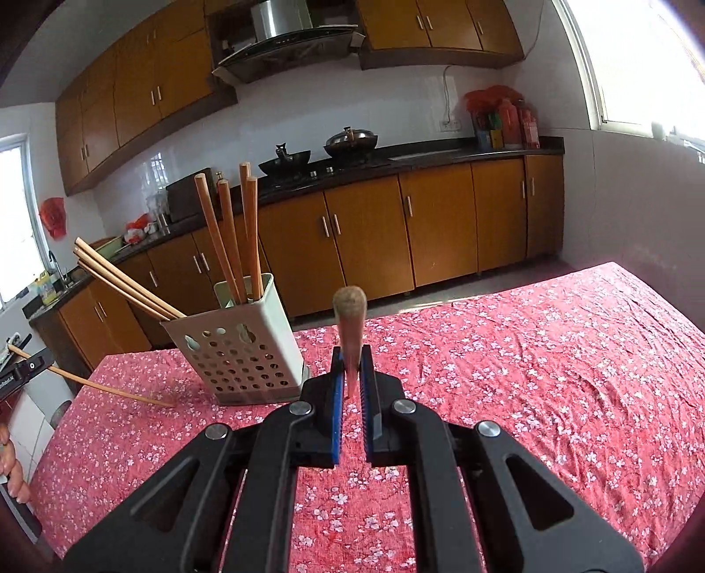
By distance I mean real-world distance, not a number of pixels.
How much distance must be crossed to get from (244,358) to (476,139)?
2.07 metres

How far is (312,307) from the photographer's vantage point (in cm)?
158.8

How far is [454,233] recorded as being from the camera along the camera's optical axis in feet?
4.72

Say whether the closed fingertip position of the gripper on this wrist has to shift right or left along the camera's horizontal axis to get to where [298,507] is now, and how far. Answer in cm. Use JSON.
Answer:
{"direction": "left", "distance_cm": 4.9}

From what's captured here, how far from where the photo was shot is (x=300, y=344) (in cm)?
40.0

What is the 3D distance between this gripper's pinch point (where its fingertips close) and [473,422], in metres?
0.18

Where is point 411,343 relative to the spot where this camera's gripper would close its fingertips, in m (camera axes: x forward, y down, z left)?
(0.227, 0.041, -0.080)

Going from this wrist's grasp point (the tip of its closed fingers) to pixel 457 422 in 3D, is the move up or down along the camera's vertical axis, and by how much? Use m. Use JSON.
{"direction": "down", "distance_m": 0.099}

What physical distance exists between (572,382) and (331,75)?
202.4 cm

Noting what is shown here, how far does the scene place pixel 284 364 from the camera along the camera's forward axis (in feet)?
0.91

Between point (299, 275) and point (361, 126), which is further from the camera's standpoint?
point (361, 126)

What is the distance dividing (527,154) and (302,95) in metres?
1.50

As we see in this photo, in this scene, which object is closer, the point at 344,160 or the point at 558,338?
the point at 558,338

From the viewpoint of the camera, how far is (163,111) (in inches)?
43.94

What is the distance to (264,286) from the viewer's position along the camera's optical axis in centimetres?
27.8

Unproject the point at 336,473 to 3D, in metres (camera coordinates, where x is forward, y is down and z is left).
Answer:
(0.210, 0.175, 0.014)

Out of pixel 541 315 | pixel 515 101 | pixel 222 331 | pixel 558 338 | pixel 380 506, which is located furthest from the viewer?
pixel 515 101

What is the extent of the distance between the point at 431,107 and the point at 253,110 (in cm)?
125.9

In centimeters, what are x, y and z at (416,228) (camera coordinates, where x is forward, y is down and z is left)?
(141.0, -30.9, -34.5)

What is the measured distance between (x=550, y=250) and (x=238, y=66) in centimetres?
232.9

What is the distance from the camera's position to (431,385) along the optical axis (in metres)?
0.28

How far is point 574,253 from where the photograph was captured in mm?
1394

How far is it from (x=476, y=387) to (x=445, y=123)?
1.97m

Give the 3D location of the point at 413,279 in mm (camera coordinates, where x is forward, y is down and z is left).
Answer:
(1559, -41, -359)

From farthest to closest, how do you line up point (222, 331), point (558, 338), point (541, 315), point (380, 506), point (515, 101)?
1. point (515, 101)
2. point (541, 315)
3. point (558, 338)
4. point (222, 331)
5. point (380, 506)

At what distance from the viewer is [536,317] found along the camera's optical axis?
0.33 metres

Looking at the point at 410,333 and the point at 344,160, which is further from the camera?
the point at 344,160
